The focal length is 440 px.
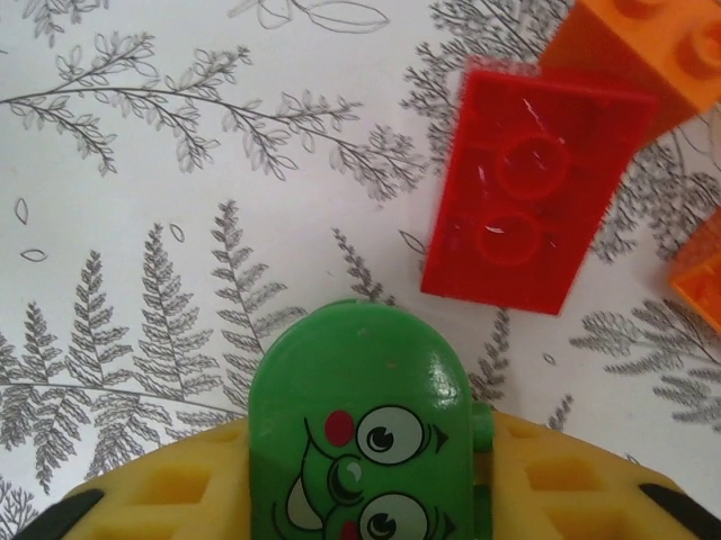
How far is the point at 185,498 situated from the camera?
6.1 cm

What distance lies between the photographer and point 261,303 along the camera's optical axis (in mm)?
110

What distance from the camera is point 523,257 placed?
0.093m

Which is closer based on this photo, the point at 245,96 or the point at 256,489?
the point at 256,489

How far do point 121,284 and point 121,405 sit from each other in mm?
31

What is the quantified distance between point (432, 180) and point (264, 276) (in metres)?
0.048

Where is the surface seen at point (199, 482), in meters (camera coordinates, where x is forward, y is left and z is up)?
(0.068, 0.025, -0.033)

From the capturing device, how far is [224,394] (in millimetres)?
109

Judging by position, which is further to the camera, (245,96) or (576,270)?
(245,96)

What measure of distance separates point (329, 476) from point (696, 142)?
0.113 metres

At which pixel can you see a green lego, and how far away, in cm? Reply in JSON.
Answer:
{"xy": [361, 416], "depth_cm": 7.4}

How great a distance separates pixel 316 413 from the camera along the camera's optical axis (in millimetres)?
75

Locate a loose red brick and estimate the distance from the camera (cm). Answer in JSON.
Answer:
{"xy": [530, 208], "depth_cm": 8.8}

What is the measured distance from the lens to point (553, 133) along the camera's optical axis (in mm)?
79

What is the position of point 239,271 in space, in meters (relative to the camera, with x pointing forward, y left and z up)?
(0.110, 0.031, -0.001)

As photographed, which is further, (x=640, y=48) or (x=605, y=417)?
(x=605, y=417)

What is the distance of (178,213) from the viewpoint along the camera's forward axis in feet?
0.368

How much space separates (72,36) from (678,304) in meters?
0.169

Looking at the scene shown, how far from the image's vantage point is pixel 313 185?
0.362 ft

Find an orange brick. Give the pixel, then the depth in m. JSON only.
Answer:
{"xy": [635, 51], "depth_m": 0.079}
